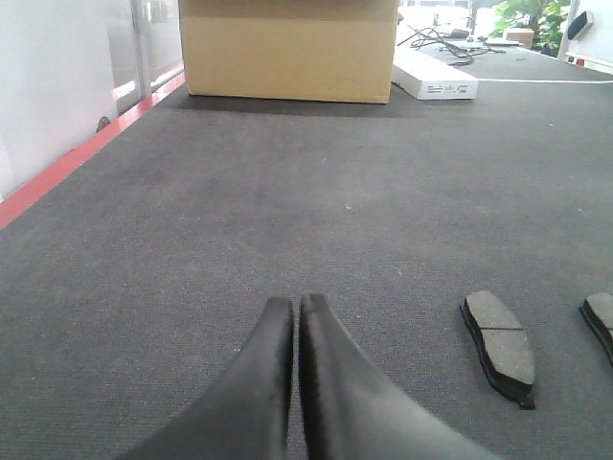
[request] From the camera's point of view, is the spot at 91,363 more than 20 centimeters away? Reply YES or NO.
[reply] YES.
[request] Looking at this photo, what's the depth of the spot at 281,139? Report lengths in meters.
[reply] About 0.804 meters.
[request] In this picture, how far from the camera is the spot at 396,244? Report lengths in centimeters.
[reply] That's 48.8 centimeters.
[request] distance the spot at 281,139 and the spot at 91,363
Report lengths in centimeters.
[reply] That's roughly 53.7 centimeters.
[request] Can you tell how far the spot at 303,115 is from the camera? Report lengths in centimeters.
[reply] Estimated at 95.6 centimeters.
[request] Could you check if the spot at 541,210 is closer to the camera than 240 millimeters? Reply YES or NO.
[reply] NO.
